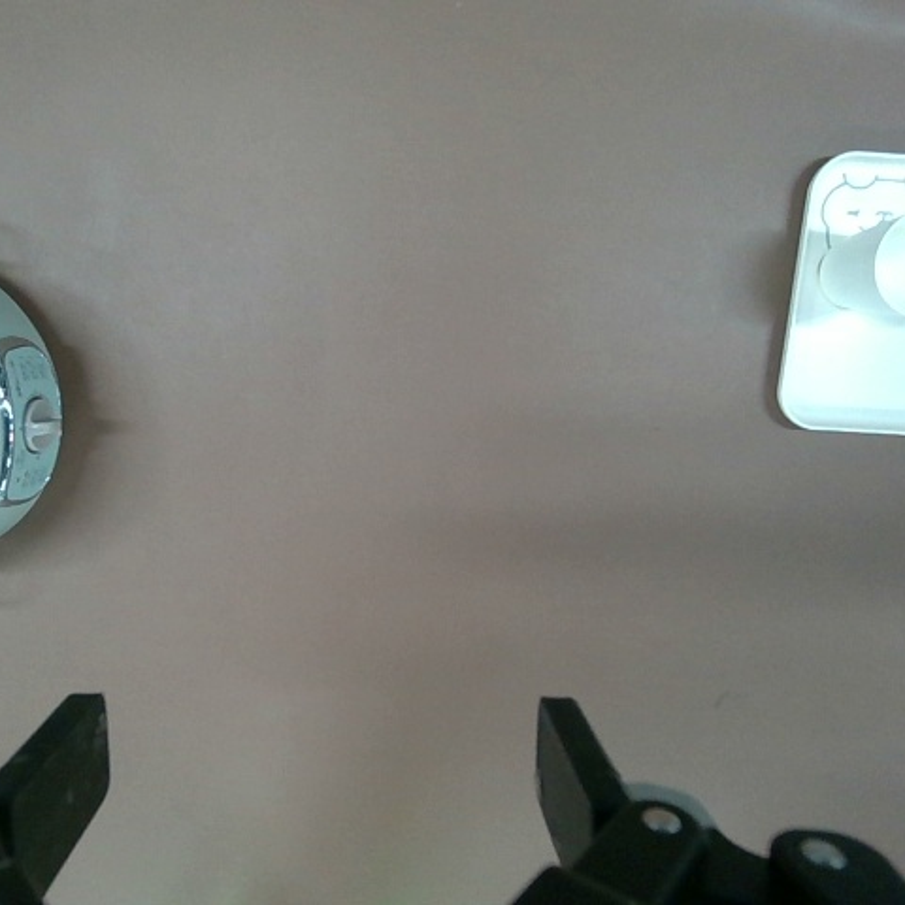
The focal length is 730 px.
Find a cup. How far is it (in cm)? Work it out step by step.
Location: (900, 268)
Edge pixels: (891, 221), (891, 313)
Size in pixels = 313 - 221 = 92 px
Physical size ≈ 6.4 cm
Depth = focal length * physical size / size in pixels = 730 * 6.4 / 92 = 50.8 cm
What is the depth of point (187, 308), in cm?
60.1
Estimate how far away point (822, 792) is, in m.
0.674
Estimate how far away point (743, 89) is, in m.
0.572
